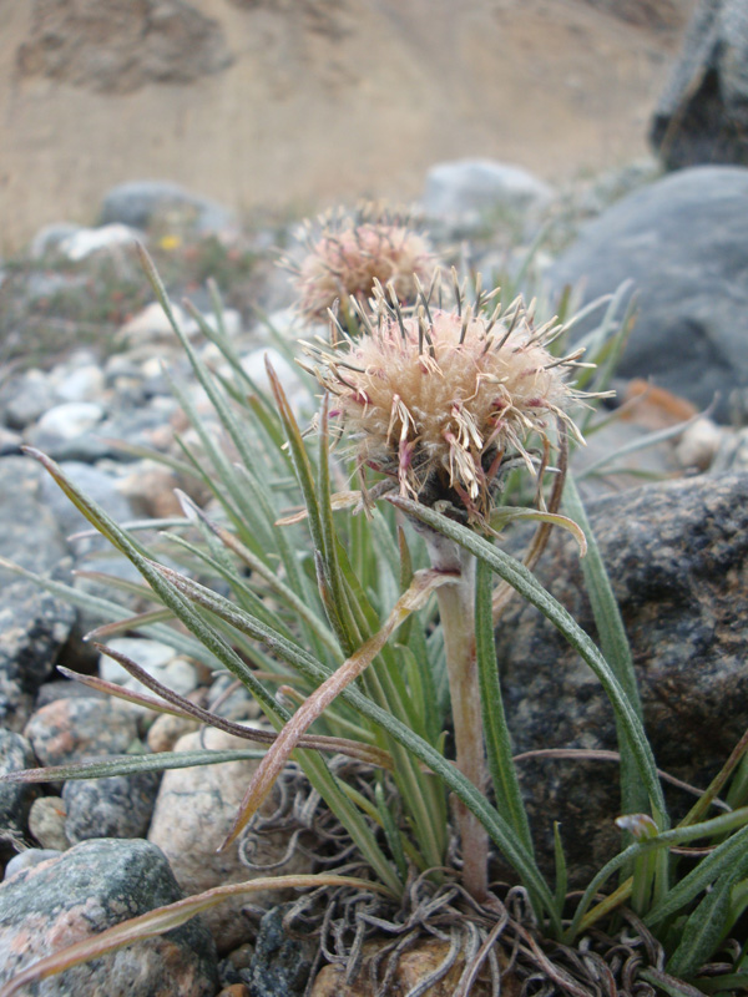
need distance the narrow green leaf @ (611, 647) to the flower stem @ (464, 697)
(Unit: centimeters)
2.3 cm.
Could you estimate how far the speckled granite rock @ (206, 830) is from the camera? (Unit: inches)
4.8 in.
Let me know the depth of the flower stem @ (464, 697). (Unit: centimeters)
10.0 cm.
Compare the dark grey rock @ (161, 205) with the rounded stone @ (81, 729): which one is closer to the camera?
The rounded stone.
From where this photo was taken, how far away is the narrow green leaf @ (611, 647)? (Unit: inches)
4.3 in.
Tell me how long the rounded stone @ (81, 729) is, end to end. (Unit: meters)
0.019 m.
